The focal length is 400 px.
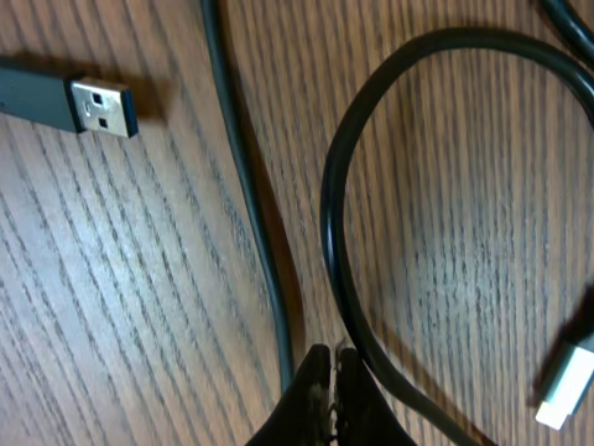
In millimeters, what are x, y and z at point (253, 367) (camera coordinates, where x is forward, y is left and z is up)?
(124, 13, -44)

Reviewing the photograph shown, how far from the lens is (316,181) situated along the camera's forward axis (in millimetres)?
109

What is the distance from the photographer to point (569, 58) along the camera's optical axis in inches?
3.70

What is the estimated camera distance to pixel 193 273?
118 mm

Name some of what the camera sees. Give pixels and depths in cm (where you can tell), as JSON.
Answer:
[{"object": "USB plug", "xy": [98, 108], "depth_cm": 10.1}, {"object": "silver plug", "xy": [569, 380], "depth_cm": 11.2}, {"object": "thin cord", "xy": [250, 186]}]

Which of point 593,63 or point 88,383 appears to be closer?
point 593,63

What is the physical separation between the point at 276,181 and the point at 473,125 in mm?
54

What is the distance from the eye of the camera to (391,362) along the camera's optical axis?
0.120 meters

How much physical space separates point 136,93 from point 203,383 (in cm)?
8.6

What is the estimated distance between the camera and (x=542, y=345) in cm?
11.4

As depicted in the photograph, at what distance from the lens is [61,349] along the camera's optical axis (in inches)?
5.05

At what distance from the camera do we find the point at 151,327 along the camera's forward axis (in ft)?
0.406

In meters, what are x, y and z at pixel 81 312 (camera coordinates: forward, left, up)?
(0.125, 0.063, -0.026)

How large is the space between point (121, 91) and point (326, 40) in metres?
0.050

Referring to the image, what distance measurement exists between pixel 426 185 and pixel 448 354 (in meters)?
0.053

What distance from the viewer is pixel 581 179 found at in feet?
0.334

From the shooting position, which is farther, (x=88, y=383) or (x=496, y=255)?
(x=88, y=383)
